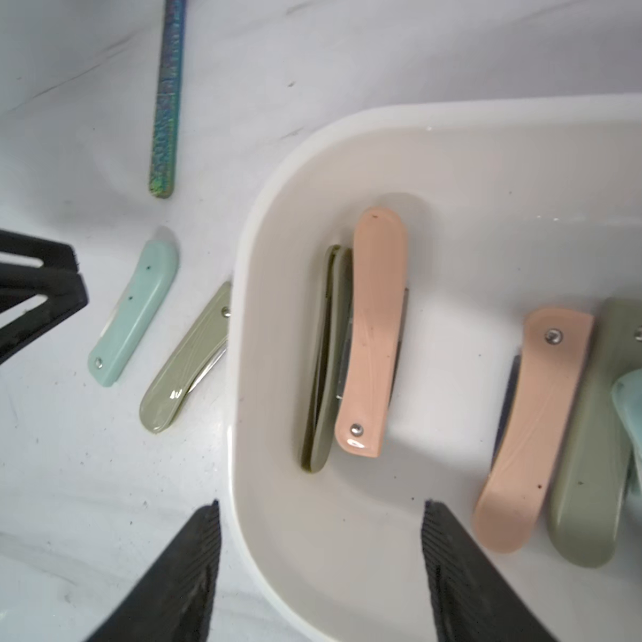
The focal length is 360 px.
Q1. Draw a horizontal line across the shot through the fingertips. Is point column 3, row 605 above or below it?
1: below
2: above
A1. 1

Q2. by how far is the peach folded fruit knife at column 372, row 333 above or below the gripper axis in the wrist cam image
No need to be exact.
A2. up: 14 millimetres

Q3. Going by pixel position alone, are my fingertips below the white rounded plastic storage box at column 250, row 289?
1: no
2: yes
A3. 2

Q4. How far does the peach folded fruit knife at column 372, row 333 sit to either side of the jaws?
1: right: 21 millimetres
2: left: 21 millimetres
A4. 1

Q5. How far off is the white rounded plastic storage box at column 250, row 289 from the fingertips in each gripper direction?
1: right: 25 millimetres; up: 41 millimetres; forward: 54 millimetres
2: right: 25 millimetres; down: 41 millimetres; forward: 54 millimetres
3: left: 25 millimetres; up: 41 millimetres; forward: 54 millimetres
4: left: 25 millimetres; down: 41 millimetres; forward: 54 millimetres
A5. 3

